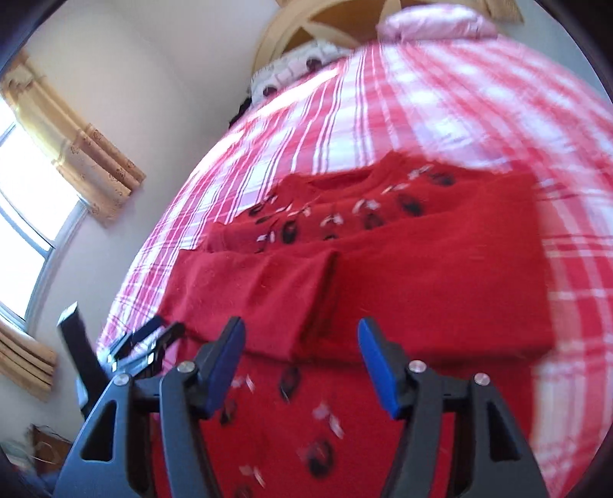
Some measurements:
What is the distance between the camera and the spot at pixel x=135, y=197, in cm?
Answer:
About 122.4 centimeters.
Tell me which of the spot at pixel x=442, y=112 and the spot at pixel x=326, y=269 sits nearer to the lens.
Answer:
The spot at pixel x=326, y=269.
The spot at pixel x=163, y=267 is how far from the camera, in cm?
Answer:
About 44.0 centimeters.
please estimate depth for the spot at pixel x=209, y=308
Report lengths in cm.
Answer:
About 24.7 centimeters.
